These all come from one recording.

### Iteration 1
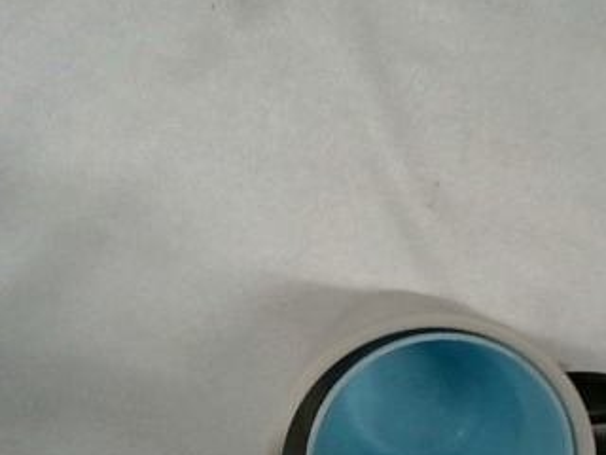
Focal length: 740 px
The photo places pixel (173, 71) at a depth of 11 inches.
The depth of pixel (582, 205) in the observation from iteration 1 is 11 inches.

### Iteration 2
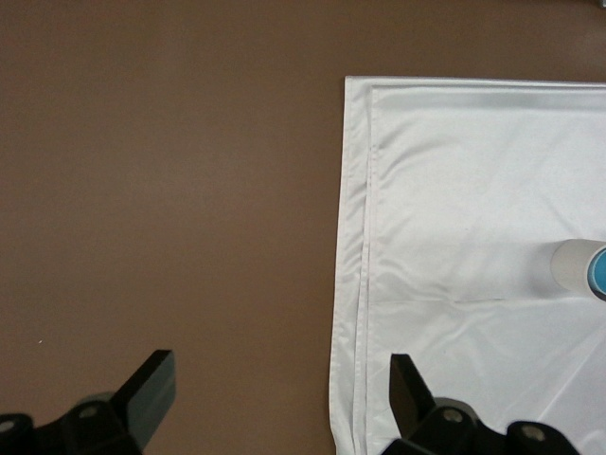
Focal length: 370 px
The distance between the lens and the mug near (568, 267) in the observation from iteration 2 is 22 inches.
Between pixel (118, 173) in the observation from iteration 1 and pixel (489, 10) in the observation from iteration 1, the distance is 6 inches.
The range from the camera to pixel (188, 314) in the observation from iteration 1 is 11 inches.
